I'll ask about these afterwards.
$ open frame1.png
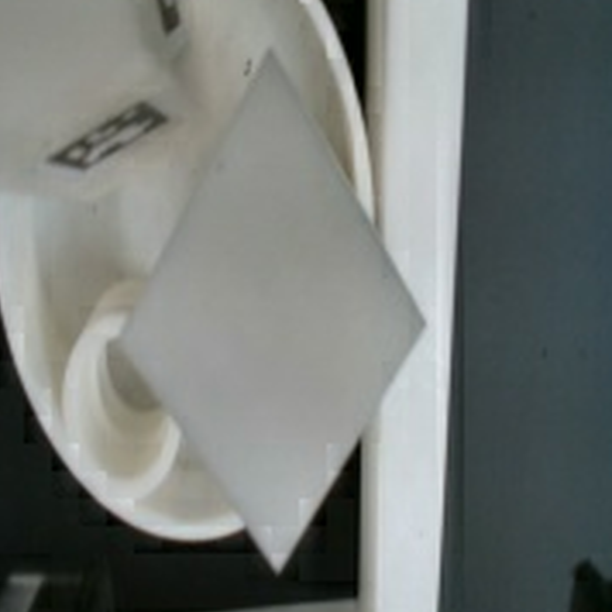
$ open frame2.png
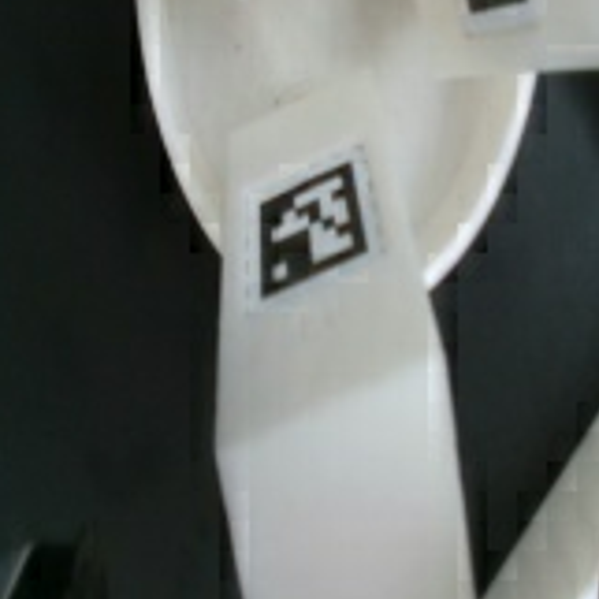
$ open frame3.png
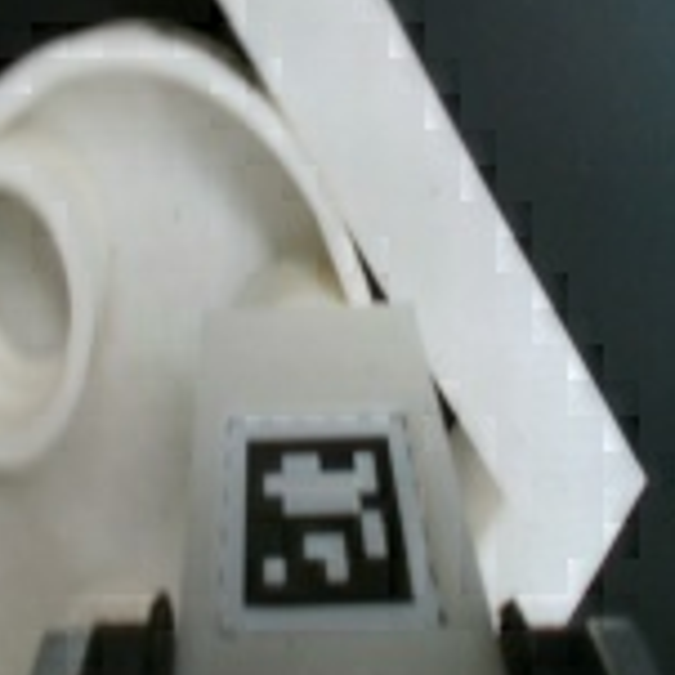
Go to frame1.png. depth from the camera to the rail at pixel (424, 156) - 145 millimeters
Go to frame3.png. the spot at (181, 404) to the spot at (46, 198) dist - 38 millimeters
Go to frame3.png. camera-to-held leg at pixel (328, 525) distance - 82 millimeters
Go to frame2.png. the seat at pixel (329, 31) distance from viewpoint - 168 millimeters
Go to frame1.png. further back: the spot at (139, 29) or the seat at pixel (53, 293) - the seat at pixel (53, 293)
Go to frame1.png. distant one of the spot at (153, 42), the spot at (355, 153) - the spot at (355, 153)
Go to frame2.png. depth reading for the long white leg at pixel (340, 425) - 89 millimeters
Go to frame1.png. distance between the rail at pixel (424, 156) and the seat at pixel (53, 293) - 111 millimeters
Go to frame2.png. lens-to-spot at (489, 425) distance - 197 millimeters
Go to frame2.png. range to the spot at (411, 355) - 88 millimeters
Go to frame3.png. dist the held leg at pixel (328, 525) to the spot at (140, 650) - 22 millimeters
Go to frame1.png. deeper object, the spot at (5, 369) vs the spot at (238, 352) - the spot at (5, 369)
